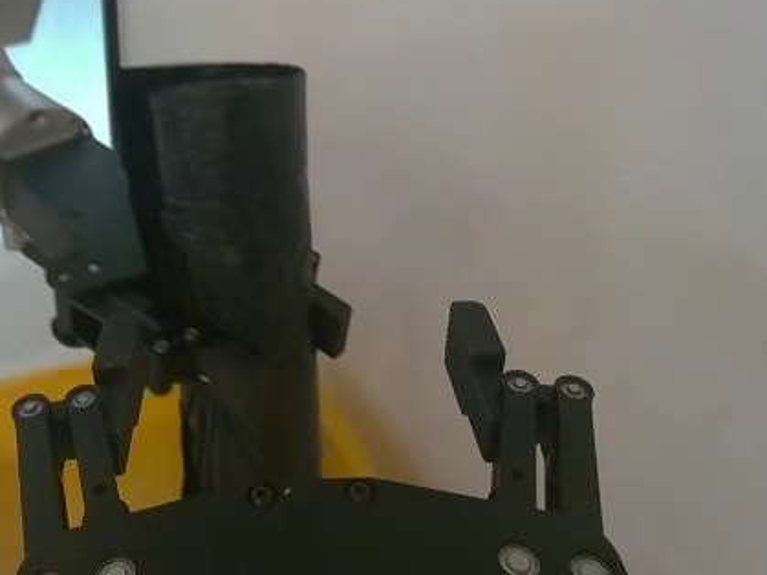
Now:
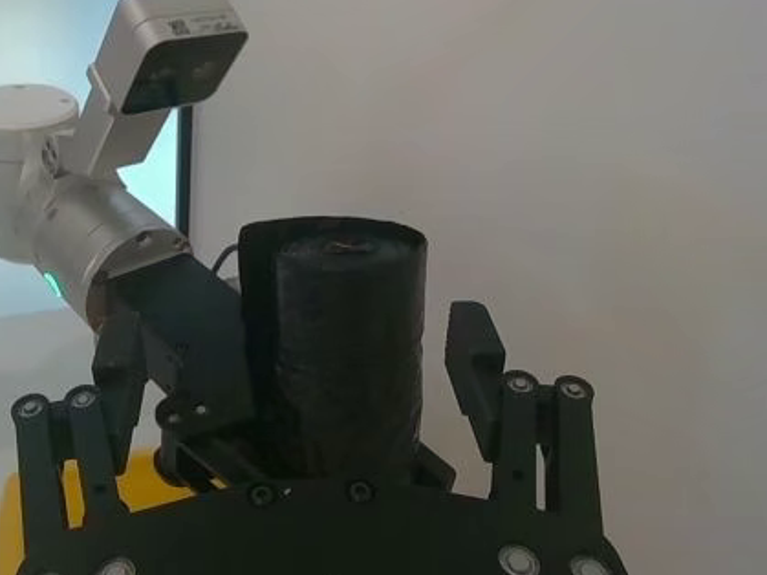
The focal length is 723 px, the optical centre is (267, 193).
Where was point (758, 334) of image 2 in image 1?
[650, 165]
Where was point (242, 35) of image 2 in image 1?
out of view
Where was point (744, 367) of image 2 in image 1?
[638, 200]
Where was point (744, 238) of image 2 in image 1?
[633, 73]
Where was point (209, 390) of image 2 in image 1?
[103, 253]
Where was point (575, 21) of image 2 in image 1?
out of view
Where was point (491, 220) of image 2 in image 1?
[403, 98]
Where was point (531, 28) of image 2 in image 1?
out of view
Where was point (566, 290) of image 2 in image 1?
[476, 155]
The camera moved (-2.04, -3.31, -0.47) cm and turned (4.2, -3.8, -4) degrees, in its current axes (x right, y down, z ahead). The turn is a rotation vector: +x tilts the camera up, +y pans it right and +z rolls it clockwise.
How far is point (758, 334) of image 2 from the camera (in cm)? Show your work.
Same point in image 1: (650, 165)
Lens distortion: too large to triangulate
Depth ~ 26.6 cm
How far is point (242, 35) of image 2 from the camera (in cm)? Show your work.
Same point in image 1: out of view, so can't triangulate
Depth ~ 24.8 cm
